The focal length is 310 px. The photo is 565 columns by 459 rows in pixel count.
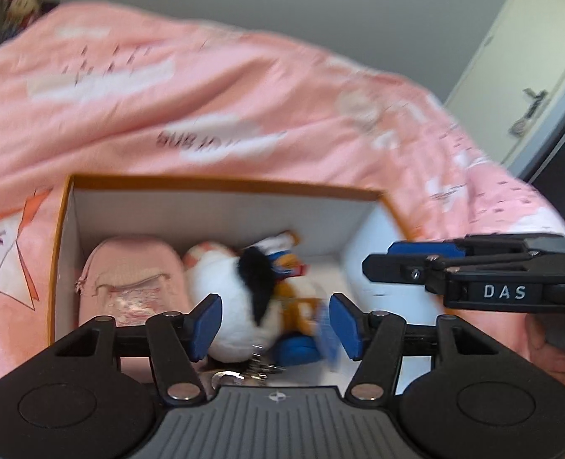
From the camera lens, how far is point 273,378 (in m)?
0.258

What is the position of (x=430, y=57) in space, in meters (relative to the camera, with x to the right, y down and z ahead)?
(1.129, -1.294, 1.910)

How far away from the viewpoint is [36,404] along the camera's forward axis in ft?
0.139

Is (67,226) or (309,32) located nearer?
(67,226)

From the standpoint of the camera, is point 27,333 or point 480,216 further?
point 480,216

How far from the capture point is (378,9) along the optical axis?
5.225 feet

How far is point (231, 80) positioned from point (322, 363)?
0.397 meters

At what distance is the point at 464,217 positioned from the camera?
575 mm

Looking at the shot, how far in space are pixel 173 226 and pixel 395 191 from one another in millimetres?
427

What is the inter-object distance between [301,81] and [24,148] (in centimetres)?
42.0

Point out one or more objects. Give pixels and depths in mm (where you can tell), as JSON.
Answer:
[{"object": "blue tag", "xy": [327, 338]}, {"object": "orange-rimmed white box", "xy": [209, 208], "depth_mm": 254}, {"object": "black ear", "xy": [258, 278], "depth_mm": 216}, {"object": "door", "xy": [527, 64]}, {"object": "pink mini backpack", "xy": [129, 273], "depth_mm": 210}]

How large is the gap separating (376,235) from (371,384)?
282 mm

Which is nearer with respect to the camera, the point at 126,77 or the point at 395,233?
the point at 395,233

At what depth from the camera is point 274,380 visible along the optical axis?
10.14 inches

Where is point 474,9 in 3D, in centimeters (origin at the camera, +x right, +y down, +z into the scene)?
(146.7, -165.2, 157.9)

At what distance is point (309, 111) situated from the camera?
1.600ft

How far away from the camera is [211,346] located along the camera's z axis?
8.60 inches

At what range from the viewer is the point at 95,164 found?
0.961 feet
